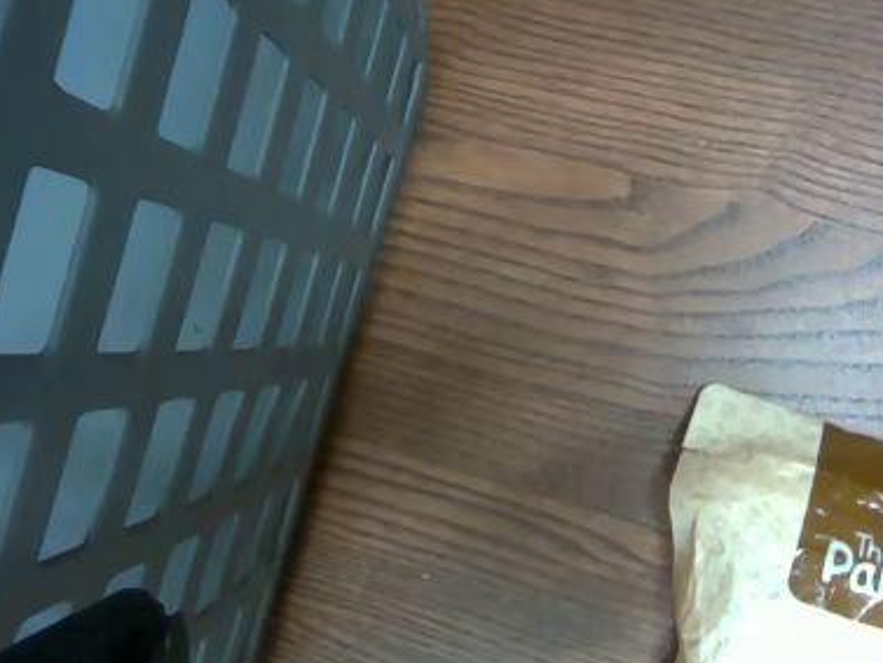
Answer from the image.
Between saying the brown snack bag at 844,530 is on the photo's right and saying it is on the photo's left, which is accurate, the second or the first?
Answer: the first
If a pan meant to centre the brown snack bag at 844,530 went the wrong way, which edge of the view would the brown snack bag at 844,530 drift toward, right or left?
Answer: right
